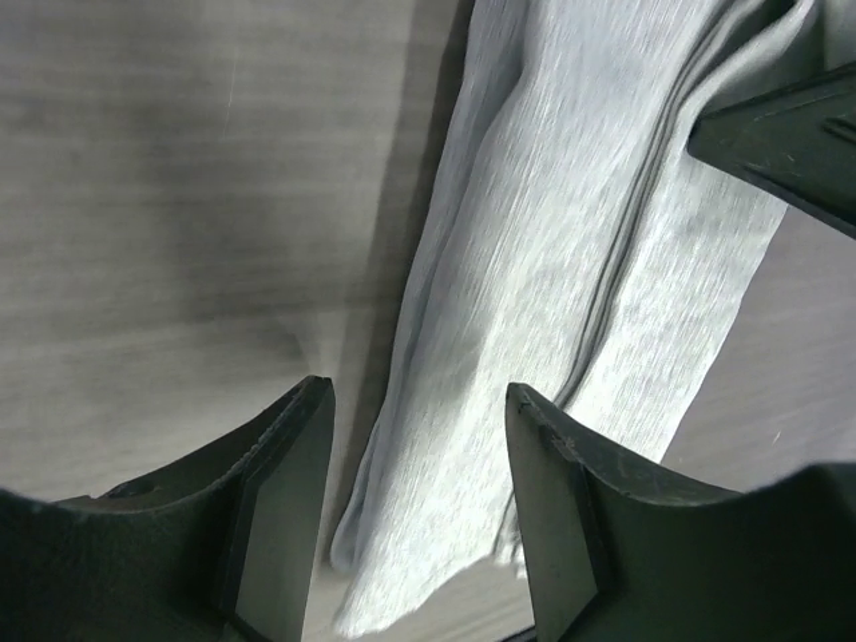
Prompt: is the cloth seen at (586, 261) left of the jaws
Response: No.

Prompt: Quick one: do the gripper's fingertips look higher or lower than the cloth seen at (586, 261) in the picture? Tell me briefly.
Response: The gripper's fingertips are lower in the picture.

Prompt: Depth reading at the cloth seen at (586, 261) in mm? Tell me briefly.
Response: About 184 mm from the camera.

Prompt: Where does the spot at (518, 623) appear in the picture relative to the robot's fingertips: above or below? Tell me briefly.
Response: The spot at (518, 623) appears below the robot's fingertips in the picture.

